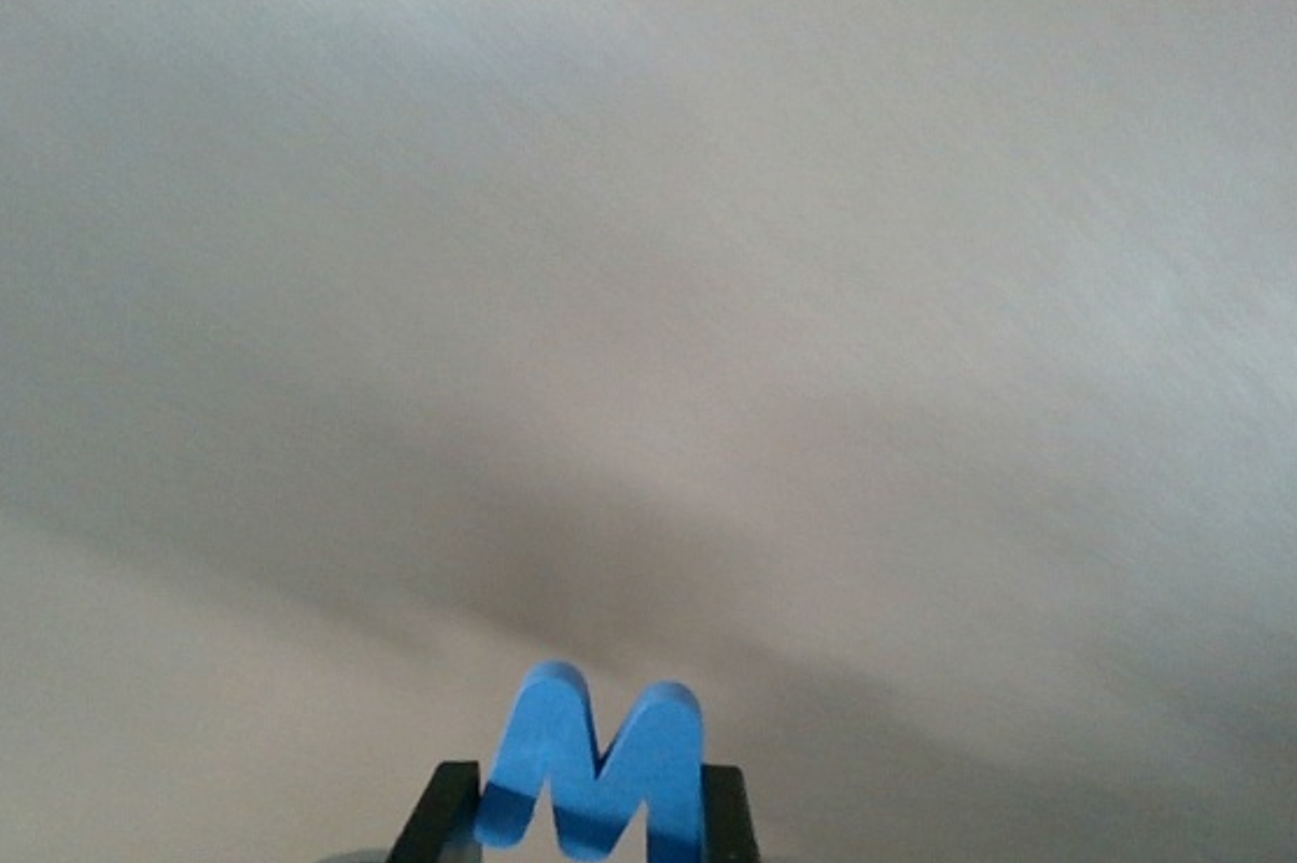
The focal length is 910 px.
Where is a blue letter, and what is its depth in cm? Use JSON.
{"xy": [654, 759], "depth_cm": 13.9}
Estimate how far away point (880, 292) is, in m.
0.184
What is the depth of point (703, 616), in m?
0.211
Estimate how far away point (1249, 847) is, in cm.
20.7
